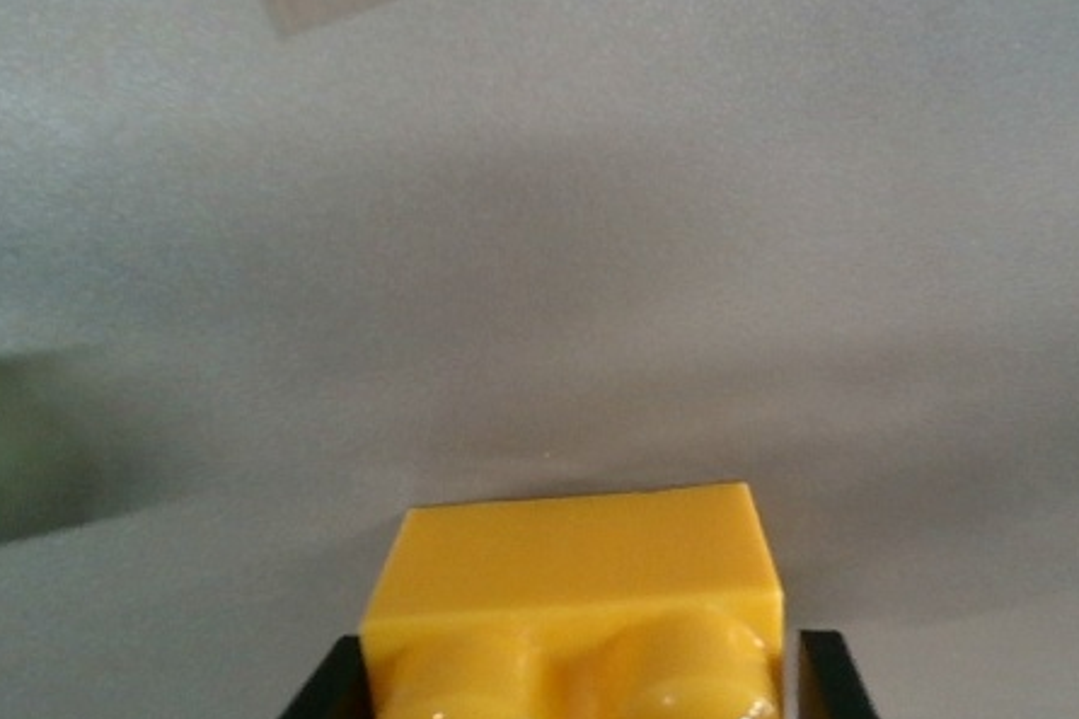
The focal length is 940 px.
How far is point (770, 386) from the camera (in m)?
0.167
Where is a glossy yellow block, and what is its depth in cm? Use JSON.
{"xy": [552, 637], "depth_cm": 13.6}
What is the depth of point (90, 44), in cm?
14.5
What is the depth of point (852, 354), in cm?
16.6
